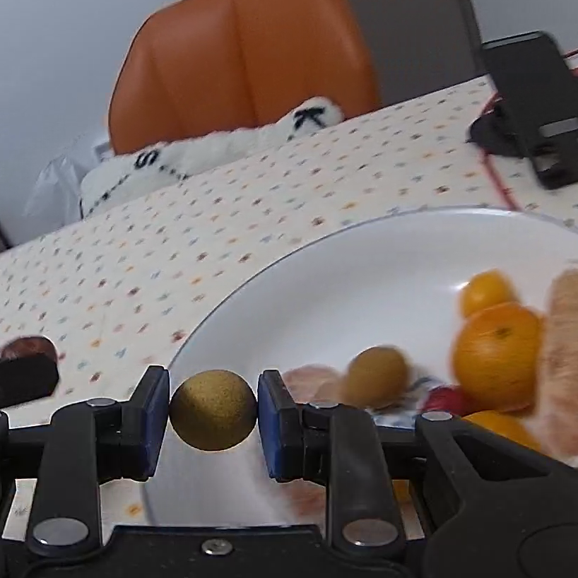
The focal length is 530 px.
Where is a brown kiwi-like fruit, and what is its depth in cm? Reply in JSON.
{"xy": [376, 381], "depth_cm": 19.7}
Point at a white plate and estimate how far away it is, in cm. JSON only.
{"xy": [376, 282], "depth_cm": 24.9}
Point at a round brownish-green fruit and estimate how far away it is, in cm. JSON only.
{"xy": [210, 404], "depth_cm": 12.8}
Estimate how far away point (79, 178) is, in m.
1.63
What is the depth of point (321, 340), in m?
0.25
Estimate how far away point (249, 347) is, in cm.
24.4
